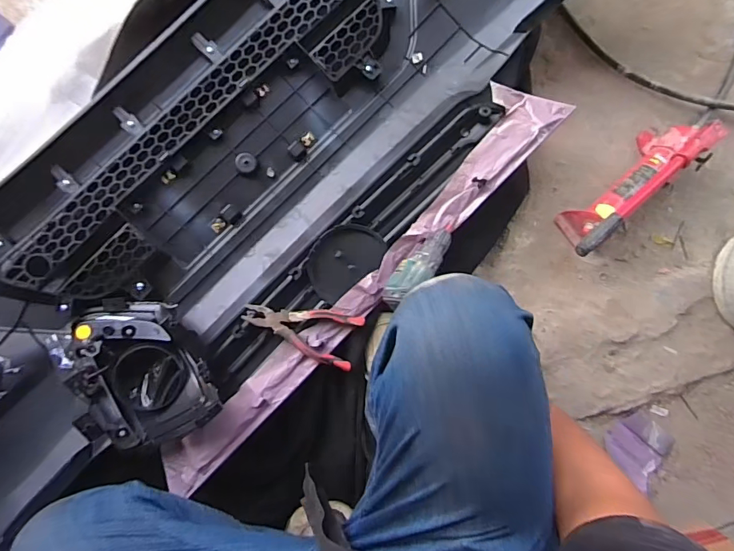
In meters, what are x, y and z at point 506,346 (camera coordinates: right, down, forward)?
(0.110, 0.056, 0.355)

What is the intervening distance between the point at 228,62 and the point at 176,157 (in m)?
0.180

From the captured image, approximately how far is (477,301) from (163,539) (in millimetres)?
480

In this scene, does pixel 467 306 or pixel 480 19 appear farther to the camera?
pixel 480 19

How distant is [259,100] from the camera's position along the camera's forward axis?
785mm

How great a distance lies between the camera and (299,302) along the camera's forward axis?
756 millimetres

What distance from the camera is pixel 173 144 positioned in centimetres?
73.8

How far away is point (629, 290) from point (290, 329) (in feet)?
2.200

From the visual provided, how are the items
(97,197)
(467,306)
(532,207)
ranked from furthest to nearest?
(532,207)
(97,197)
(467,306)

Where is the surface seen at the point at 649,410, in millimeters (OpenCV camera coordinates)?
(575, 275, 913)

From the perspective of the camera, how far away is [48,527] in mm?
535

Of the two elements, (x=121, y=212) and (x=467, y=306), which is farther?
(x=121, y=212)

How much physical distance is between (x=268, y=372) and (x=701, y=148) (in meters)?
0.843

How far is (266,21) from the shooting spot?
74.3cm

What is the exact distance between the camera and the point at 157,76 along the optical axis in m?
0.747

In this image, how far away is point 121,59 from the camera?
0.743m

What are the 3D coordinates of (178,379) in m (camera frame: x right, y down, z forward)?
(-0.295, 0.163, 0.702)

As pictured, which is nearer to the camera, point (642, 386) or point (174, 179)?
point (174, 179)

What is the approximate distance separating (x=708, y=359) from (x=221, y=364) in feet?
3.135

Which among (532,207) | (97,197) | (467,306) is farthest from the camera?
(532,207)

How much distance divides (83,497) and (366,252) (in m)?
0.521

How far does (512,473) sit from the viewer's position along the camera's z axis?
1.251ft

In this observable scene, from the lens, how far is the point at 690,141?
2.663ft
